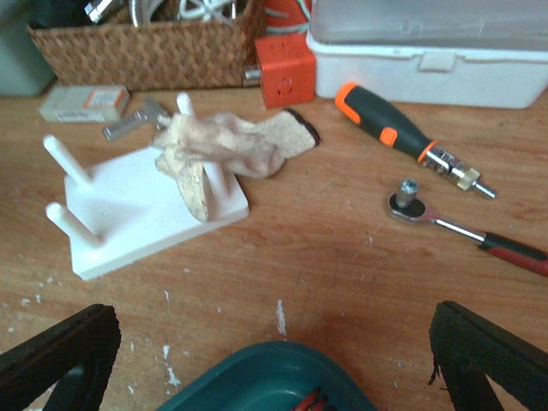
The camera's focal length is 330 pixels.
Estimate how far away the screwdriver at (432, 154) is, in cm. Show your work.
Real span: about 18.6 cm
Edges: (338, 91), (495, 196)
Apparent span = sqrt((495 - 338)^2 + (196 - 91)^2) = 189 px
Depth = focal length * real span / apparent span = 330 * 18.6 / 189 = 32.5 cm
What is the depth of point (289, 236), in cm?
30.2
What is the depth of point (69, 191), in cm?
32.7
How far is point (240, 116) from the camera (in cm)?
39.9
